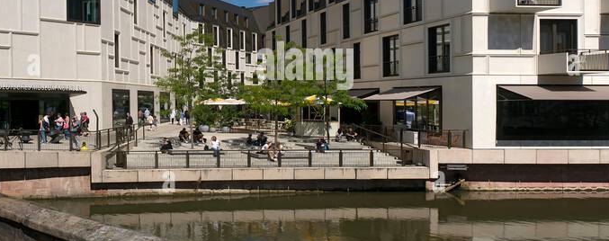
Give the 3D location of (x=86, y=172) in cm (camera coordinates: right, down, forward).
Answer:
(-818, 194, 1989)

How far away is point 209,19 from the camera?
63206 mm

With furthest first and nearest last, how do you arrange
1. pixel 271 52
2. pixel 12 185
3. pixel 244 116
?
1. pixel 244 116
2. pixel 271 52
3. pixel 12 185

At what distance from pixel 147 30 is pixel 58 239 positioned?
38673 millimetres

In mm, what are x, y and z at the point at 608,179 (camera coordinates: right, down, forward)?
(12714, 2457, 22083)

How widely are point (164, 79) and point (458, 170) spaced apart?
24952mm

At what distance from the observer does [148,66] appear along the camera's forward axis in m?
40.2

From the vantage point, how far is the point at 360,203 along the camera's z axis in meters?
19.1

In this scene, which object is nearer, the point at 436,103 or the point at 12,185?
the point at 12,185

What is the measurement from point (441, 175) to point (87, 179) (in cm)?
1372

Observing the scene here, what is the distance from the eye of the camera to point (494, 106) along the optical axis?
74.1ft

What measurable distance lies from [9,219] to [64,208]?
15.9 m

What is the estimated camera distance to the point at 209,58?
37.0m

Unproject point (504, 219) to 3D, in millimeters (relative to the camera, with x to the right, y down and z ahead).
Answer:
(6499, 3228, 17216)

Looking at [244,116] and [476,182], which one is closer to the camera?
[476,182]

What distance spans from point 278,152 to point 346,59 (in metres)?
14.2

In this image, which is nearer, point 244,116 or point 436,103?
point 436,103

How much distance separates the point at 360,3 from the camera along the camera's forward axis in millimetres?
32673

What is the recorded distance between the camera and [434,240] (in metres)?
14.7

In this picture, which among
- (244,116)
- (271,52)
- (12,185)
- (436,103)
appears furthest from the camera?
(244,116)

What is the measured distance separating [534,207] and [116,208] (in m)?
15.0

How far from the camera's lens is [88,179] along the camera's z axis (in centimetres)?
1990

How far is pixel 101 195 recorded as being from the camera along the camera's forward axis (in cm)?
1980
